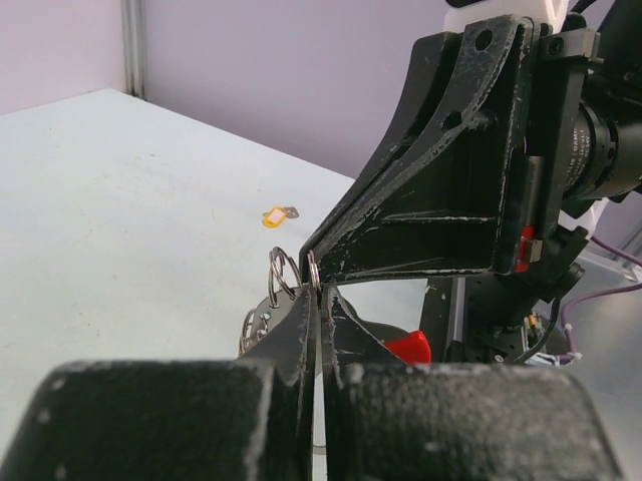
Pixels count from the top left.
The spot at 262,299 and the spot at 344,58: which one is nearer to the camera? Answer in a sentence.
Of the spot at 262,299 and the spot at 344,58, nearest the camera position is the spot at 262,299.
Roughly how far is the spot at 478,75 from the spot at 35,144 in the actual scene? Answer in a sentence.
Between the spot at 478,75 and the spot at 35,144, the distance is 0.642 metres.
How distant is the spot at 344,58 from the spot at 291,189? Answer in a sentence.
Taking depth into account, the spot at 291,189 and the spot at 344,58 are 0.258 metres apart.
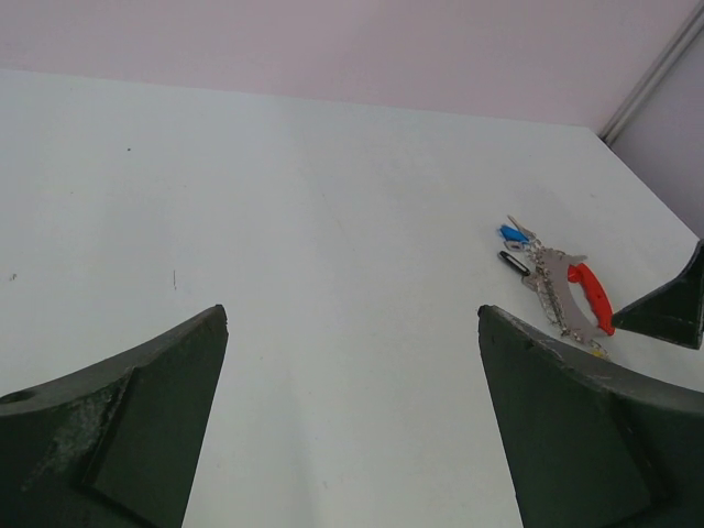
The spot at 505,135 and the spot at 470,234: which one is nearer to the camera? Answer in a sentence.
Of the spot at 505,135 and the spot at 470,234, nearest the camera position is the spot at 470,234.
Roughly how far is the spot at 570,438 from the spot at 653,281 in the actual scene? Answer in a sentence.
Between the spot at 570,438 and the spot at 653,281, the distance is 0.680 metres.
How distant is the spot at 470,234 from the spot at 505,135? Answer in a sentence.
Taking depth into account, the spot at 505,135 and the spot at 470,234 are 0.331 metres apart.
